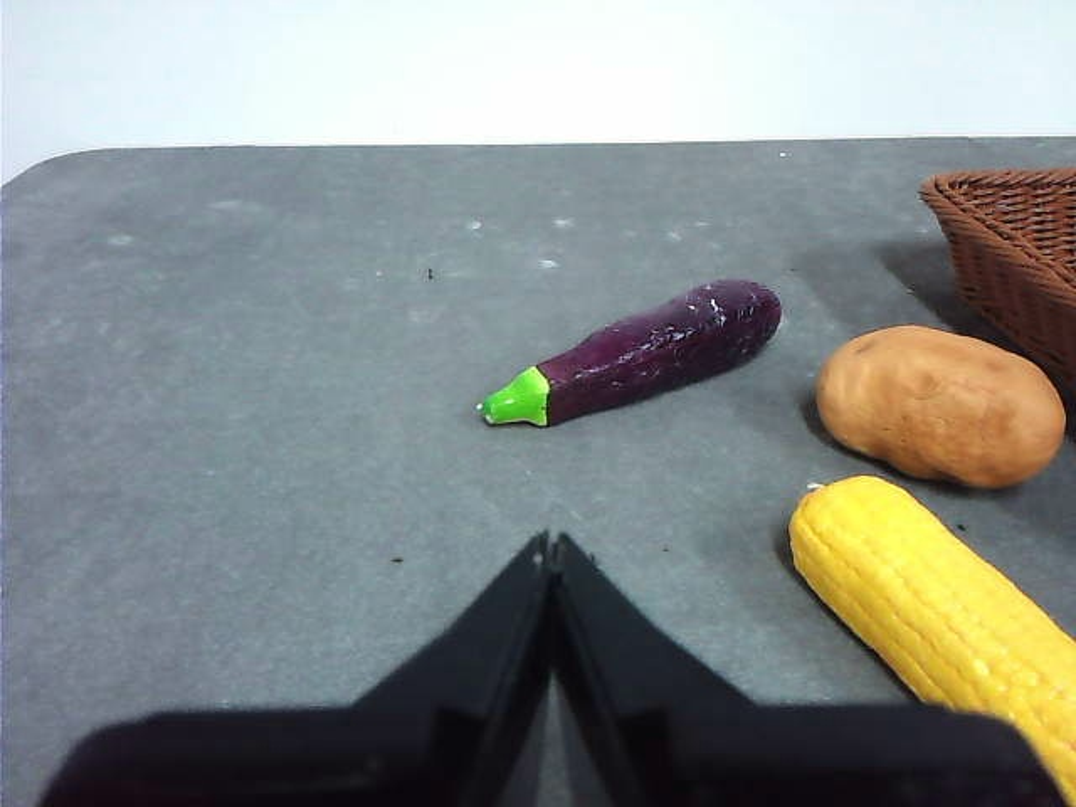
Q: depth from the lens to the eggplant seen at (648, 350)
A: 36 centimetres.
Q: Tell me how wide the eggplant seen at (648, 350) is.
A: 4 centimetres.
